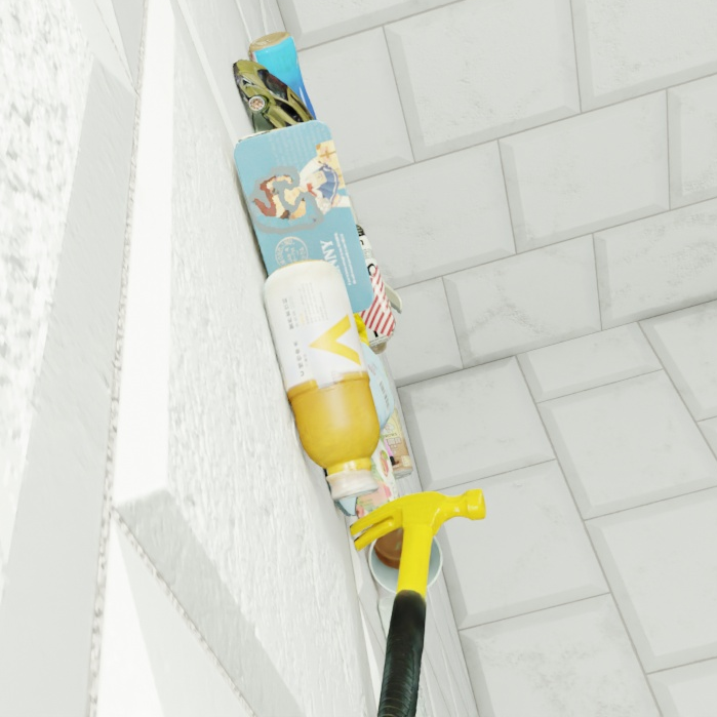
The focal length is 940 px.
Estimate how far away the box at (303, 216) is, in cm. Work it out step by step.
Opposite edges: (299, 123), (354, 312)
Real size ≈ 17.2 cm
Size in pixels = sqrt((354 - 299)^2 + (312 - 123)^2) = 197 px
Distance from the camera = focal length * real size / size in pixels = 940 * 17.2 / 197 = 82.1 cm
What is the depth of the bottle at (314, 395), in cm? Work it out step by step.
Opposite edges: (297, 262), (355, 497)
Real size ≈ 19.3 cm
Size in pixels = sqrt((355 - 297)^2 + (497 - 262)^2) = 242 px
Distance from the camera = focal length * real size / size in pixels = 940 * 19.3 / 242 = 75.0 cm
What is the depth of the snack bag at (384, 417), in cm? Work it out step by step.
Opposite edges: (377, 354), (352, 516)
Real size ≈ 16.2 cm
Size in pixels = sqrt((377 - 352)^2 + (516 - 354)^2) = 164 px
Distance from the camera = focal length * real size / size in pixels = 940 * 16.2 / 164 = 92.9 cm
